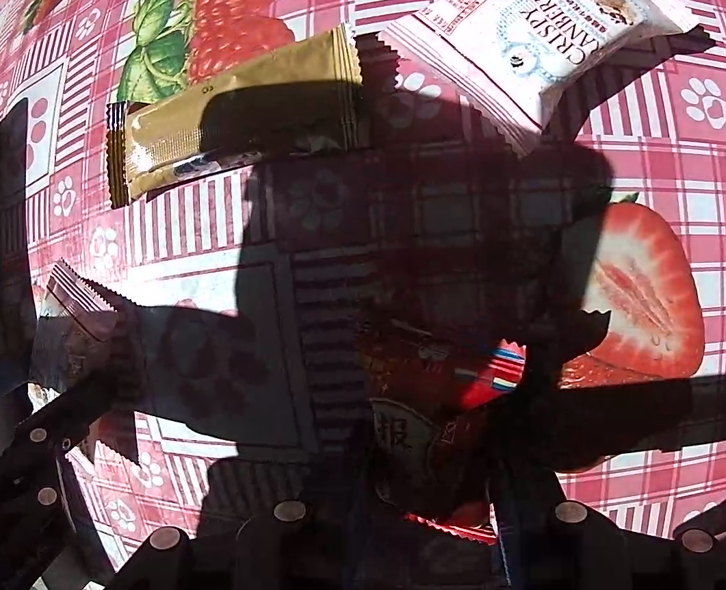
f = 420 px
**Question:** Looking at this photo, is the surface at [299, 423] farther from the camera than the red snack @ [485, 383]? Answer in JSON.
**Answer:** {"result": true}

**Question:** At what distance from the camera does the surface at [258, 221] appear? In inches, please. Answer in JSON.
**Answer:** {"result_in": 6.0}

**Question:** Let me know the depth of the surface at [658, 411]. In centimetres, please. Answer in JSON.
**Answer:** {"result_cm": 12.3}

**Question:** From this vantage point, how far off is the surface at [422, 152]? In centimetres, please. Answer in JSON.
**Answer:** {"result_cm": 13.6}

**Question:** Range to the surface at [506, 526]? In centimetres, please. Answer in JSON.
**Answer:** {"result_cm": 7.6}

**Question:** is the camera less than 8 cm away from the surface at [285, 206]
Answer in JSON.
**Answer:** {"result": false}

